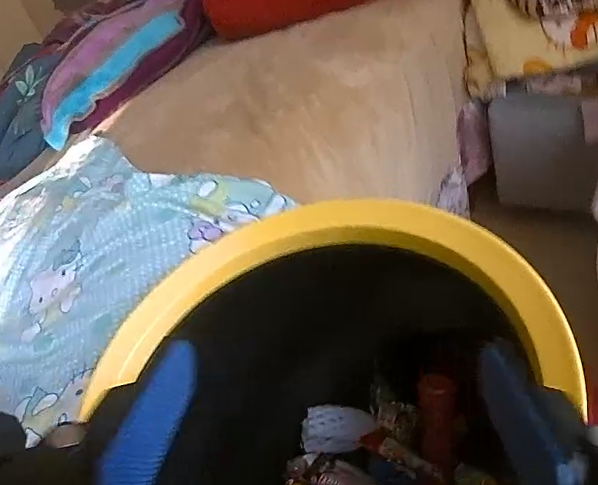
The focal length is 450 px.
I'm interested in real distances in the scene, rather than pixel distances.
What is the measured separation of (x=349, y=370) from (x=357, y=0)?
24.11 inches

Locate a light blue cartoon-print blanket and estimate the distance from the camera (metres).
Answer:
(63,262), 0.429 metres

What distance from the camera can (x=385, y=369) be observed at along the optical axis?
36.3 centimetres

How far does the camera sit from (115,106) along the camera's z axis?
80.4cm

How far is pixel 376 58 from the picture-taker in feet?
1.798

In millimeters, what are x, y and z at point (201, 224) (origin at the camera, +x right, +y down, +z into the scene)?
(-84, -15, 379)

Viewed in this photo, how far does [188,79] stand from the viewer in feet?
2.448

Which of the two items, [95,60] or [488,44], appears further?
[95,60]

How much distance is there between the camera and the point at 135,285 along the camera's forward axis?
1.149 ft

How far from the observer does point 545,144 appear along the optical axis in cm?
63.4

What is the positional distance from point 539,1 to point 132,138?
0.654 meters

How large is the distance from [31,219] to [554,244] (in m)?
0.824

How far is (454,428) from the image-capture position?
1.054 ft

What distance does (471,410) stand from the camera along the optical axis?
31.9 centimetres

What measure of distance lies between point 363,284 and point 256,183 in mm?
168

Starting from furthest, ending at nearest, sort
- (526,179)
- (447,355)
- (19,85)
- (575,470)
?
(19,85) > (526,179) > (447,355) > (575,470)

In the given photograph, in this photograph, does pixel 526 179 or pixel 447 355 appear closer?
pixel 447 355

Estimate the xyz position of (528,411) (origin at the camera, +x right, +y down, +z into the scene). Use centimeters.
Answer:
(4.8, 3.7, 8.1)
